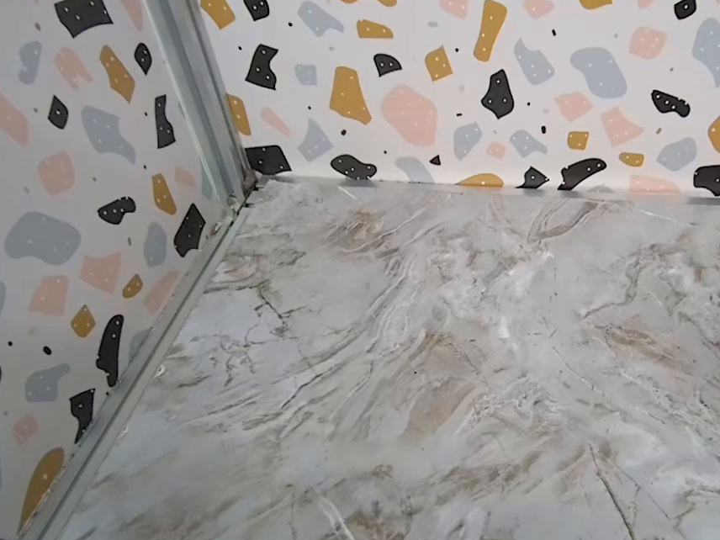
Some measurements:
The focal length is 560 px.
Pick the farther one: pixel column 262, row 200 or pixel column 486, row 8.
Answer:
pixel column 262, row 200
Please report the distance between the lens and pixel column 61, row 296.
Answer:
46.5 cm
what is distance of pixel column 704, row 24 to the camera
Answer:
45.0 cm
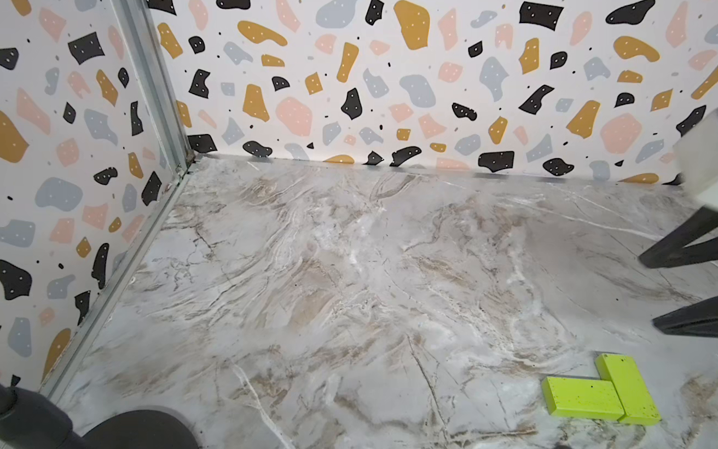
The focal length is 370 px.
Pick the farther one: pixel column 9, row 268 or pixel column 166, row 198.
Answer:
pixel column 166, row 198
Please report the distance between the lens and pixel column 108, row 213.
Answer:
45.1 cm
what is distance of pixel column 631, row 364 to the camera
Answer:
34.9 cm
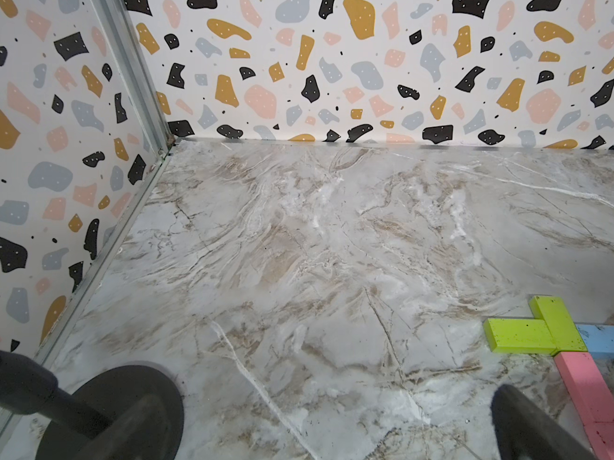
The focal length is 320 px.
Pick the farther one: pixel column 523, row 440 or pixel column 18, row 189.
Answer:
pixel column 18, row 189
Please report the distance between the lens and pixel column 60, row 205.
Answer:
40.4 cm
what is distance of pixel column 492, row 23 to the camera
Answer:
44.3 cm
